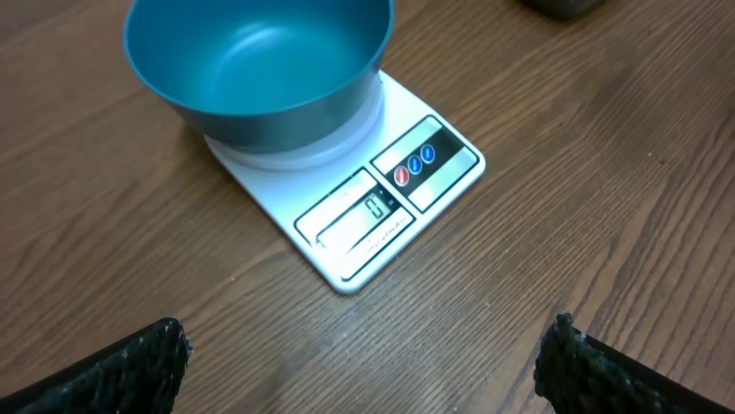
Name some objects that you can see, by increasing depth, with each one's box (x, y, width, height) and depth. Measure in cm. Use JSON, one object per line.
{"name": "white digital kitchen scale", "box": [207, 71, 279, 222], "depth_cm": 26.4}
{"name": "teal bowl", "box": [124, 0, 270, 153], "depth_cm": 28.9}

